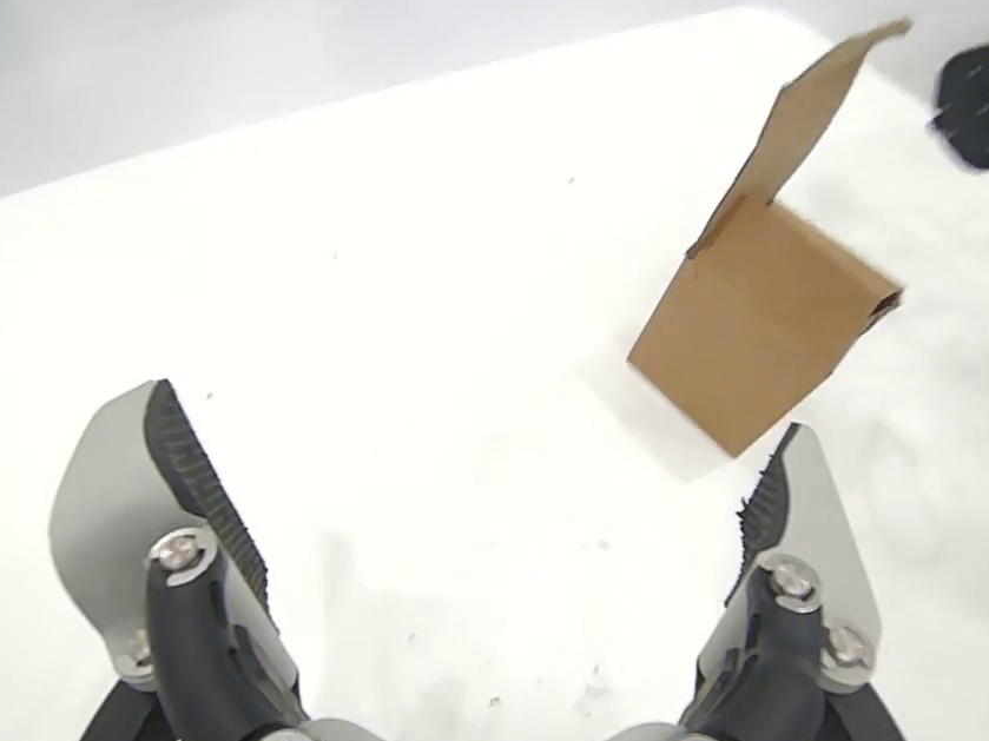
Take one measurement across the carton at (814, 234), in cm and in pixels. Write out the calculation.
True size ≈ 7.9 cm
Opposite edges: (731, 186), (901, 285)
Size in the image = √((901 − 731)² + (285 − 186)²) = 197 px
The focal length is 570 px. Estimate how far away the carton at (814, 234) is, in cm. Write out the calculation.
Distance from the camera = focal length × true size ÷ size in the image = 570 × 7.9 ÷ 197 = 22.9 cm
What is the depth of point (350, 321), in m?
0.307
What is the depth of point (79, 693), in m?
0.201
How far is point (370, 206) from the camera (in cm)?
35.5
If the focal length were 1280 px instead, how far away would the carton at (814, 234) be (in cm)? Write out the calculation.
Distance from the camera = focal length × true size ÷ size in the image = 1280 × 7.9 ÷ 197 = 51.3 cm
